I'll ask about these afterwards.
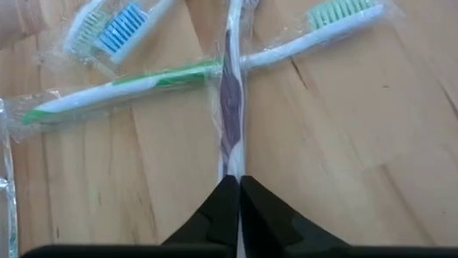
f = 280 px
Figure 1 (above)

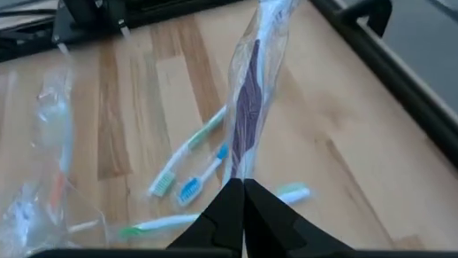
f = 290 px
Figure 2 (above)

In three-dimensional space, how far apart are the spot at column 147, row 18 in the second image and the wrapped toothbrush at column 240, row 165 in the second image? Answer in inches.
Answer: roughly 17.1 in
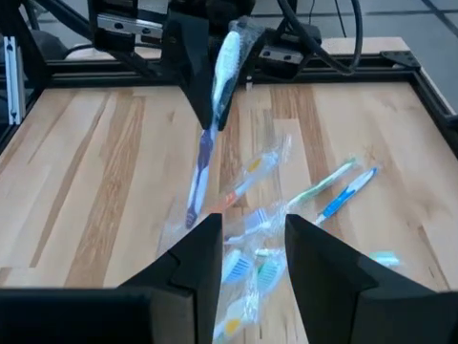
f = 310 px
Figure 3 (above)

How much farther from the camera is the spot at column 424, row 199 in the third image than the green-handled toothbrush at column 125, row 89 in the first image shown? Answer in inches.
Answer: 10.9 in
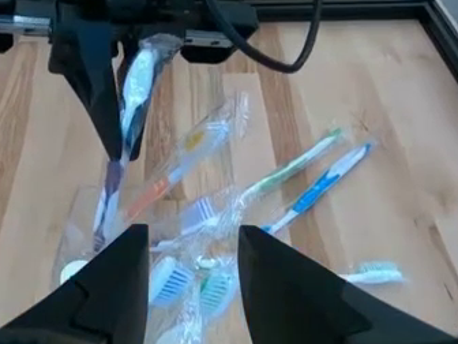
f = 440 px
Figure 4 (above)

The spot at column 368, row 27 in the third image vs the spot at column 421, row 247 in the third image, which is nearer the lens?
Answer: the spot at column 421, row 247 in the third image
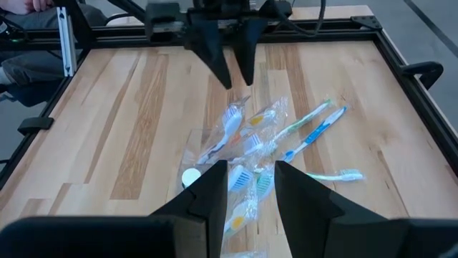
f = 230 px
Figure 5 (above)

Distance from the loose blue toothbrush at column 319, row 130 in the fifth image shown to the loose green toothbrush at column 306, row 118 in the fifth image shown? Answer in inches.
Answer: roughly 1.4 in
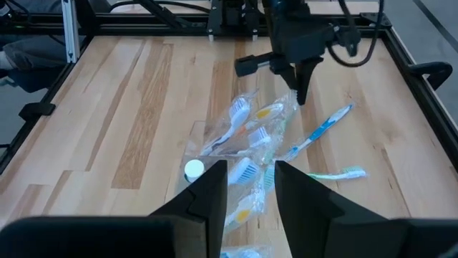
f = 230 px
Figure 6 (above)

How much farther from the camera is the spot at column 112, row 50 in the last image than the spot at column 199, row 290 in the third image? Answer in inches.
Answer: 19.0 in
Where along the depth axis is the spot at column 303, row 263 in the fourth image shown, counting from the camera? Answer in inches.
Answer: roughly 3.3 in
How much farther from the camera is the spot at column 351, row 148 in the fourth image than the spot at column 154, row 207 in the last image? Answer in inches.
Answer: 5.6 in
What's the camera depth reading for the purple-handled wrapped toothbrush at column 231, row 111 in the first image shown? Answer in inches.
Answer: roughly 5.0 in
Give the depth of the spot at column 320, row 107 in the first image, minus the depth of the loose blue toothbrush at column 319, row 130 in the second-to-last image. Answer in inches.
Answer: -11.1 in
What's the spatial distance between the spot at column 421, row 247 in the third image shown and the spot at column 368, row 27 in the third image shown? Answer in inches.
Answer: roughly 105.7 in
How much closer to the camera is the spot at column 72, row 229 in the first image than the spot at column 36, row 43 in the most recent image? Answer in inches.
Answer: 32.1 in
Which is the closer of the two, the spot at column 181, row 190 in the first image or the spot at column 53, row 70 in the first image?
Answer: the spot at column 181, row 190 in the first image
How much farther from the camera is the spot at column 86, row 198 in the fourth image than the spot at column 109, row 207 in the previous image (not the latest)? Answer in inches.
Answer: 2.3 in
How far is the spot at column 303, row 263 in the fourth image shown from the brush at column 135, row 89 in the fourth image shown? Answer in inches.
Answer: roughly 7.1 in
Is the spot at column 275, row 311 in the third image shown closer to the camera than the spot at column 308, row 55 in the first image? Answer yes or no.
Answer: no
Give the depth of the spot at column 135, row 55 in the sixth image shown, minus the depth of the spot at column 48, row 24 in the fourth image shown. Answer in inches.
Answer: 11.5 in
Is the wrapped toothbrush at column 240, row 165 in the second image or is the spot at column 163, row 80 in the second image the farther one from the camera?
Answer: the spot at column 163, row 80 in the second image
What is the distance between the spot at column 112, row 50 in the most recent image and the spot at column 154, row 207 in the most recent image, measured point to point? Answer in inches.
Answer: roughly 15.9 in
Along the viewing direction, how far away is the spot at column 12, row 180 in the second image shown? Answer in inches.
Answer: roughly 12.5 in
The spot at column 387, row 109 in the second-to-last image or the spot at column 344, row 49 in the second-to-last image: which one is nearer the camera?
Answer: the spot at column 387, row 109 in the second-to-last image
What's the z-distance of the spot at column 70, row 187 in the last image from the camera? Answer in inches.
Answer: roughly 13.8 in
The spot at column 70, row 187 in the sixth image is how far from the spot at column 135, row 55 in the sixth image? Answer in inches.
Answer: roughly 12.4 in
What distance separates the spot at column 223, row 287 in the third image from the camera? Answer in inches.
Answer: roughly 13.7 in
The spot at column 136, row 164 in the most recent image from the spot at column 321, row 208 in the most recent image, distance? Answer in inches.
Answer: roughly 14.1 in
